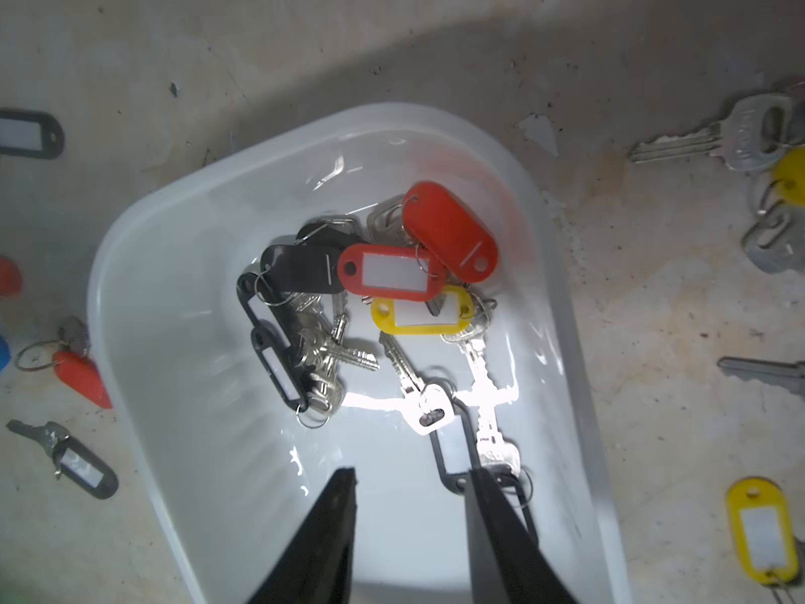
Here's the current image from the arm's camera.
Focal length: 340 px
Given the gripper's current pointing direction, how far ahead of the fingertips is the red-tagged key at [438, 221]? Close to 0.080 metres.
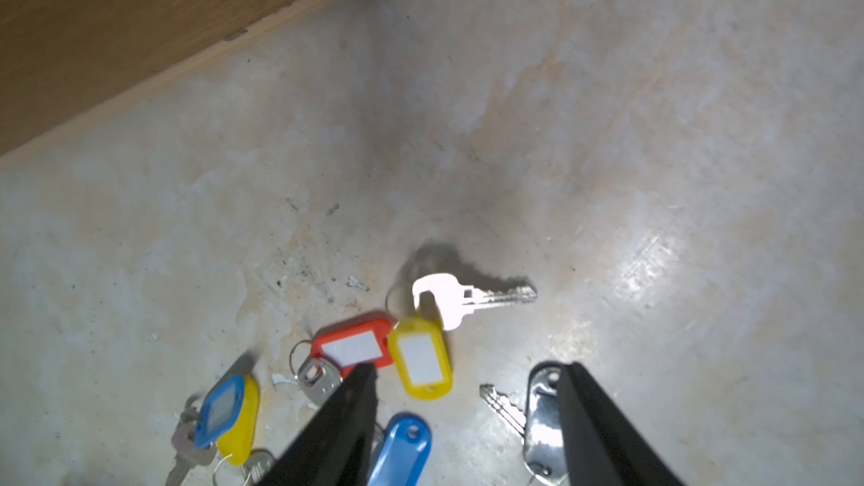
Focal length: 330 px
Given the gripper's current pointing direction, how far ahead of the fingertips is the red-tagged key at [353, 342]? Close to 0.050 metres.
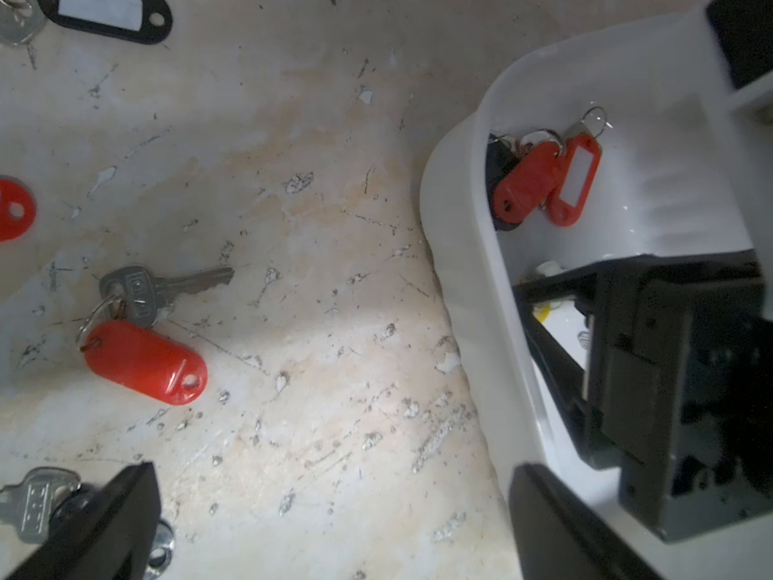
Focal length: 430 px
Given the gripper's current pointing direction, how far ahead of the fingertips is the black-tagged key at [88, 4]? Close to 0.132 metres.
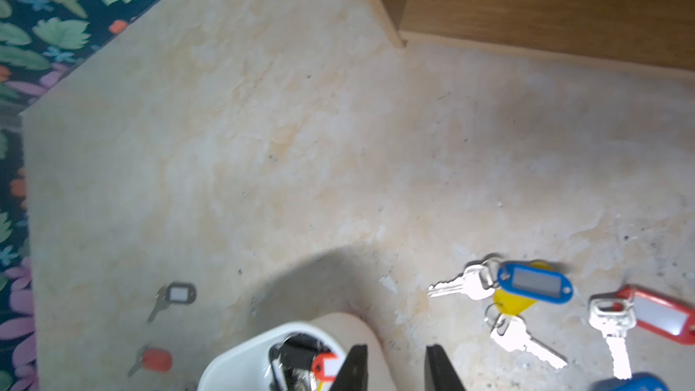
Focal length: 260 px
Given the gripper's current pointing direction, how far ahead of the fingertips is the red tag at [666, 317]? Close to 0.062 metres.
